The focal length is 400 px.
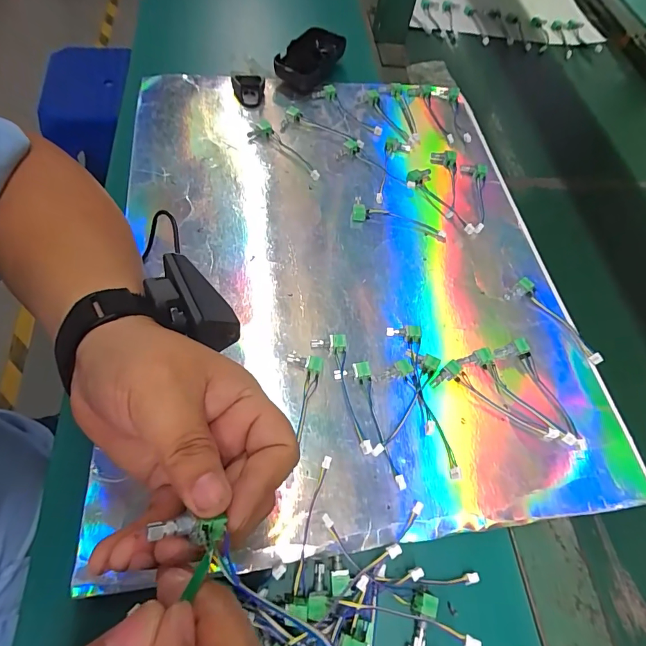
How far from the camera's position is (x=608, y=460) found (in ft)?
0.956

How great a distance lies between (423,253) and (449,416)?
0.517 ft

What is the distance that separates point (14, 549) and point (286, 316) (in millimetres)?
259

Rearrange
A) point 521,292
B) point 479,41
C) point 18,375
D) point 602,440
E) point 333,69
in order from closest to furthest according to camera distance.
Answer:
point 602,440
point 521,292
point 333,69
point 479,41
point 18,375

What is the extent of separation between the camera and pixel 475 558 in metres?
0.259

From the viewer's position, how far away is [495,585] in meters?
0.254

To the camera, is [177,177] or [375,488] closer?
[375,488]

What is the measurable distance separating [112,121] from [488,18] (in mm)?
806

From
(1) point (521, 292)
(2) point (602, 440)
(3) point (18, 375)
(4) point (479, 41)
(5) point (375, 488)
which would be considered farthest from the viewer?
(3) point (18, 375)

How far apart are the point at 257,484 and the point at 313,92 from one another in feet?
1.477

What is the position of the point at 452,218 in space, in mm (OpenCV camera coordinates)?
(130, -104, 399)

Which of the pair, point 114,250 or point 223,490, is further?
point 114,250

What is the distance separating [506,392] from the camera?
310 millimetres

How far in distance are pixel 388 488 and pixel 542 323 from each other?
0.667ft

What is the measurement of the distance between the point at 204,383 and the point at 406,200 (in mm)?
312

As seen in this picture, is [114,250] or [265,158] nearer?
[114,250]

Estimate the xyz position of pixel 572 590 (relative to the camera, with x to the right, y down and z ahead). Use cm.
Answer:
(16.2, 17.4, 25.9)

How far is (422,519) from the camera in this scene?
10.15 inches

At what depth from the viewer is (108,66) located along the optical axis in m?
0.947

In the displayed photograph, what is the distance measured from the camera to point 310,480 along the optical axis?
0.264m

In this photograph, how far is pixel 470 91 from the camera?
2.035ft

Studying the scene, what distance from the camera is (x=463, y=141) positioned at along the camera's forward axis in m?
0.456

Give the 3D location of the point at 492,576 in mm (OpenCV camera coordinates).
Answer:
(109, 163, 256)
